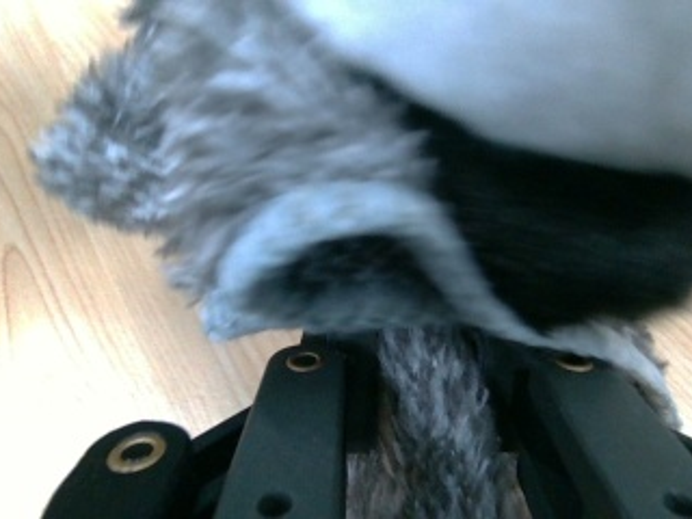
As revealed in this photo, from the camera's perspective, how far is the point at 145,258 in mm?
174

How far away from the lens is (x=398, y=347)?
76 millimetres

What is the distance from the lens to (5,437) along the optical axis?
0.151 metres

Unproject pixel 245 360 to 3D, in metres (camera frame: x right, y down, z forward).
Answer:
(-0.031, 0.032, 0.150)

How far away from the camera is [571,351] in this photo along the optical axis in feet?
0.240

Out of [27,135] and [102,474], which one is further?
[27,135]

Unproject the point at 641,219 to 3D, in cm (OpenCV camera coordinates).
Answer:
(3.8, -0.5, 5.9)

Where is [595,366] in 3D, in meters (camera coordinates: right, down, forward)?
(0.038, 0.016, 0.070)

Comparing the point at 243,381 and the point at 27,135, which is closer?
the point at 243,381

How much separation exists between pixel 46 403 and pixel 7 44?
0.195 meters

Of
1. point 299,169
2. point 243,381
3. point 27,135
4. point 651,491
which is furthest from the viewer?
point 27,135

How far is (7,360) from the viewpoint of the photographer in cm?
16.3

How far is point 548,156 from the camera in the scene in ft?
0.195

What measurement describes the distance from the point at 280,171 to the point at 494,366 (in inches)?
1.81

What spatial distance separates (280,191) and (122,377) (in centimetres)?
11.6

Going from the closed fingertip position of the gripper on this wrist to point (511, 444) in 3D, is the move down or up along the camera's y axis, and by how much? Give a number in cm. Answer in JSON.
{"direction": "down", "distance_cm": 2.3}

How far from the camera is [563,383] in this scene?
6.5 cm

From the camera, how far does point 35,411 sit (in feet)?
0.502

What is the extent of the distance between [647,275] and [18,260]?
7.99 inches

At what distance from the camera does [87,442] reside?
0.146 metres

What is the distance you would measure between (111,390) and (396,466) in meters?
0.115

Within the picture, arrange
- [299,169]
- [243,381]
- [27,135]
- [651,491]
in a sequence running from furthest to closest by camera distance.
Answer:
1. [27,135]
2. [243,381]
3. [299,169]
4. [651,491]

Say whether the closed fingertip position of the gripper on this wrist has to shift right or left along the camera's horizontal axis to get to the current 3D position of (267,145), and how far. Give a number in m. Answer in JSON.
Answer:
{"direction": "left", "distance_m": 0.026}

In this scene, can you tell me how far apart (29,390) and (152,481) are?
132 millimetres

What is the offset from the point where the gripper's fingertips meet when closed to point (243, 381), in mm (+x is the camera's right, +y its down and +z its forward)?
(-47, 31, 36)

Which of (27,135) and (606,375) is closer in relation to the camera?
(606,375)

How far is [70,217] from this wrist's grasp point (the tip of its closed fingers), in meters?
0.146
